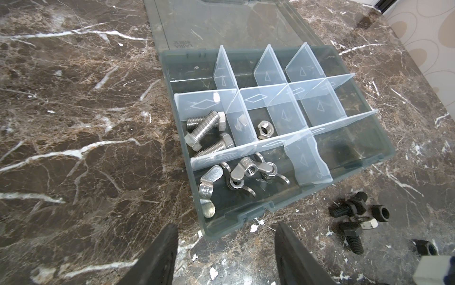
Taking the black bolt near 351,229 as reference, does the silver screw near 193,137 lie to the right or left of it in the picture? left
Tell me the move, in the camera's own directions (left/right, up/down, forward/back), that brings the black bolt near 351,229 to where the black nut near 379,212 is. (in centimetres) right: 6.6 centimeters, up: 0.9 centimeters, forward: 3.0 centimeters
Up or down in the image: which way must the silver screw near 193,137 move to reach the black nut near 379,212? down
